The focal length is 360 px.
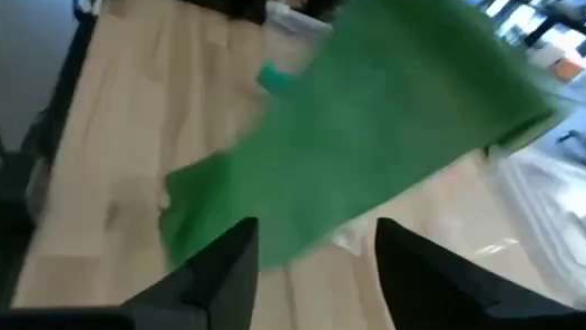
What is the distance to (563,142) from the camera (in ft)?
10.832

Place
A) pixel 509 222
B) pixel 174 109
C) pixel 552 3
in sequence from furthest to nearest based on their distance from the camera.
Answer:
pixel 552 3
pixel 509 222
pixel 174 109

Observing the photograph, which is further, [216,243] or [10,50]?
[10,50]

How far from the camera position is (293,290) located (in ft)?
1.209

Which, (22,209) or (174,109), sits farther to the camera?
(174,109)

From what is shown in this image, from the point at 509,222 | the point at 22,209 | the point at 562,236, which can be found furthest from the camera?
the point at 509,222

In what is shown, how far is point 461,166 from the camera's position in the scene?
26.14 inches

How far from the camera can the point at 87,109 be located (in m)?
0.396

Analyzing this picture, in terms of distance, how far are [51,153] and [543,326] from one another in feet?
1.331

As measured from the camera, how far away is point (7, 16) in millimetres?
427

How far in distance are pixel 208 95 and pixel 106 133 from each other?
5.92 inches

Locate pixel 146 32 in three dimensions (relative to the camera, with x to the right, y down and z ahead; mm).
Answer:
(-213, -192, 519)

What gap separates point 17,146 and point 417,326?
0.393m

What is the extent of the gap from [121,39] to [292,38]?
0.312m

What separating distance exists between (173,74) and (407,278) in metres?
0.473

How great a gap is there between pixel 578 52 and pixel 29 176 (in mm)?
5029

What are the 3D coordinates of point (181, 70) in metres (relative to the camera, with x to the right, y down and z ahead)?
(-0.156, -0.131, 0.501)

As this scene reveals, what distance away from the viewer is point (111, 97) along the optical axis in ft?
1.383

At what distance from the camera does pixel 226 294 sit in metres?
0.068

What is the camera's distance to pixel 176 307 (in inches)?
2.23

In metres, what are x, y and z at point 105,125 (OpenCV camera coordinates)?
(-0.208, -0.044, 0.393)

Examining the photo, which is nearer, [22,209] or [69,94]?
[22,209]

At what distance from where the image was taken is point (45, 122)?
365 millimetres
